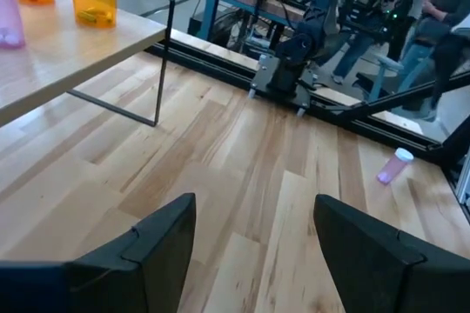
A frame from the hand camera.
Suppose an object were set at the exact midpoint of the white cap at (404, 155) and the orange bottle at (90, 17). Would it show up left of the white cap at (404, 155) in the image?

yes

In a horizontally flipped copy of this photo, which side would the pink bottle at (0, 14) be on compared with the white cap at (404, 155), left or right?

right

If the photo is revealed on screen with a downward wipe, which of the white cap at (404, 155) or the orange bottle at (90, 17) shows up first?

the orange bottle

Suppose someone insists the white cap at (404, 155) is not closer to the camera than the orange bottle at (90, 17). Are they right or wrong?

right

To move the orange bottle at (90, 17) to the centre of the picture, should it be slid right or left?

right

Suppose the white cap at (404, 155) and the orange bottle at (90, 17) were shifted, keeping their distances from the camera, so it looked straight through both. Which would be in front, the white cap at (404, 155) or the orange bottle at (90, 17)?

the orange bottle

